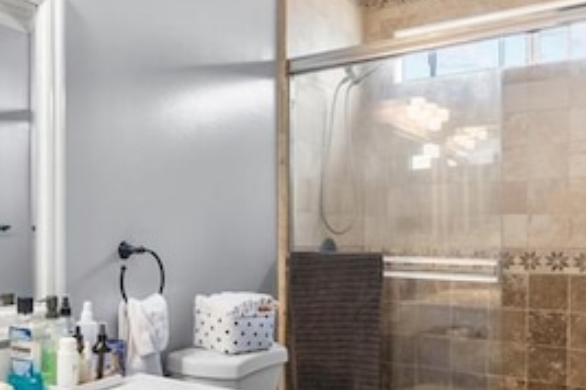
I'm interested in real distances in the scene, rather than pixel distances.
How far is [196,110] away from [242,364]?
0.86 metres

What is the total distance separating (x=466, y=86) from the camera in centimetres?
246

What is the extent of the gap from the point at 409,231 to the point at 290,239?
46cm

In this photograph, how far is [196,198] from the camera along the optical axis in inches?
84.9

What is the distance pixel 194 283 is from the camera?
2.12 m

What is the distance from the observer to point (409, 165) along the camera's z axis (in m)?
2.53

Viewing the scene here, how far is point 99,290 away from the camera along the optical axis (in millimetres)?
1719

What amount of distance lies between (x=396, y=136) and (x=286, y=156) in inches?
16.9

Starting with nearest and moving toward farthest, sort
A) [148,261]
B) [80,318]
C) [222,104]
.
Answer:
1. [80,318]
2. [148,261]
3. [222,104]

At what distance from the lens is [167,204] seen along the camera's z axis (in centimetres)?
201

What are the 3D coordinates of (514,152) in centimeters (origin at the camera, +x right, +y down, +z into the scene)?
(98, -18, 323)

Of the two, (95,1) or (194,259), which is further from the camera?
(194,259)

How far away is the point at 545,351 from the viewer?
3098 mm

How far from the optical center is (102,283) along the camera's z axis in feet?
5.67

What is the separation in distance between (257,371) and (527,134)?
1850 mm

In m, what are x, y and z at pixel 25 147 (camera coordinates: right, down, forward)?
(-0.66, -0.12, 1.51)

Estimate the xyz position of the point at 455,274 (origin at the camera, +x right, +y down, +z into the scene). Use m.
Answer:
(0.56, 0.30, 2.45)

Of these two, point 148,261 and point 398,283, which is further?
point 398,283

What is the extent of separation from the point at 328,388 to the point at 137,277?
0.96 metres

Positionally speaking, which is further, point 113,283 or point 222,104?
point 222,104

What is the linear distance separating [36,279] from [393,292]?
1.42 meters

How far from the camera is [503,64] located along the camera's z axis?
284cm

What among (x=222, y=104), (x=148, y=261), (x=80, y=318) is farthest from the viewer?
(x=222, y=104)
